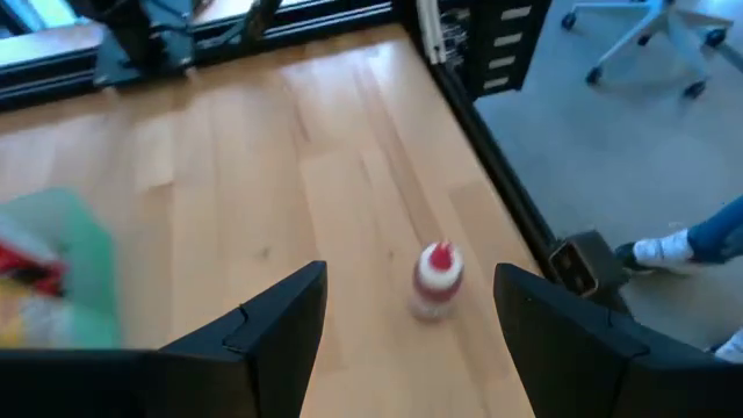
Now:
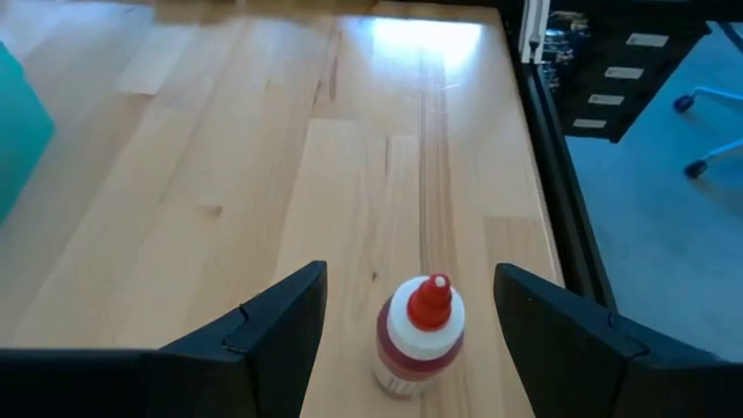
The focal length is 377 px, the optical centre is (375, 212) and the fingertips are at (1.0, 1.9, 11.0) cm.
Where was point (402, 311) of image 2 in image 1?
[428, 265]
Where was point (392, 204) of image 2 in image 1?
[383, 204]
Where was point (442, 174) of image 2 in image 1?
[408, 170]
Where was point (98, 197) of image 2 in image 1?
[176, 273]
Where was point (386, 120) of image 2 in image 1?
[352, 142]
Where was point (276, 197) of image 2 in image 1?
[302, 227]
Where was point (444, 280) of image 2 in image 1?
[447, 241]
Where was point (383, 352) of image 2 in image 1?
[418, 294]
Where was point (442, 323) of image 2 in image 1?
[451, 264]
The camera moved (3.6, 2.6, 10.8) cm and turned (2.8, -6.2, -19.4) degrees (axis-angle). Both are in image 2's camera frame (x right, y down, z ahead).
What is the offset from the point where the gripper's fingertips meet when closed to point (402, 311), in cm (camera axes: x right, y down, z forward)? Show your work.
In image 1: (428, 265)
Lens distortion: small
With the camera's turn undone = (428, 265) rotated by (-2.8, 6.2, 19.4) degrees = (446, 307)
Shift in x = 446 − 402 = 44 px
Pixels from centre = 446 − 375 = 71 px
Depth = (focal length × move right − pixels from centre × move ahead) / shift = (377 × 3.6 − 71 × 10.8) / 44 = (1357.2 − 766.8) / 44 = 590.4 / 44 = 13.4 cm
Right of the camera = (x − centre x) × depth / focal length = (402 − 375) × 13.4 / 377 = 1.0 cm
Down from the camera = (y − centre y) × depth / focal length = (311 − 212) × 13.4 / 377 = 3.5 cm
From the fingertips = (right, down, depth) − fingertips = (1.0, 3.5, 13.4) − (1.0, 1.9, 11.0) = (0.0, 1.6, 2.4) cm
Between the fingers? no
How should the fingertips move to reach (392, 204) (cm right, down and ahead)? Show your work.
In image 1: (383, 204)
Lens distortion: small
With the camera's turn undone = (383, 204) rotated by (-2.8, 6.2, 19.4) degrees = (422, 232)
Shift in x = 422 − 392 = 30 px
Pixels from centre = 422 − 375 = 47 px
Depth = (focal length × move right − pixels from centre × move ahead) / shift = (377 × 3.6 − 47 × 10.8) / 30 = (1357.2 − 507.6) / 30 = 849.6 / 30 = 28.3 cm
Right of the camera = (x − centre x) × depth / focal length = (392 − 375) × 28.3 / 377 = 1.3 cm
Down from the camera = (y − centre y) × depth / focal length = (204 − 212) × 28.3 / 377 = -0.6 cm
From the fingertips = (right, down, depth) − fingertips = (1.3, -0.6, 28.3) − (1.0, 1.9, 11.0) = (0.3, -2.5, 17.3) cm
Between the fingers? no
